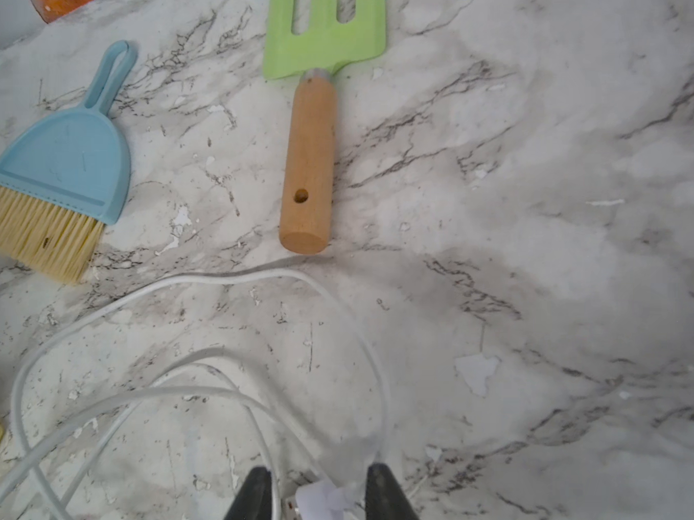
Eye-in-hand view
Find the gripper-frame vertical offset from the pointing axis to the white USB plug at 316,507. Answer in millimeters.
down 41
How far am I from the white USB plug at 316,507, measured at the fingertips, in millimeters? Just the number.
47
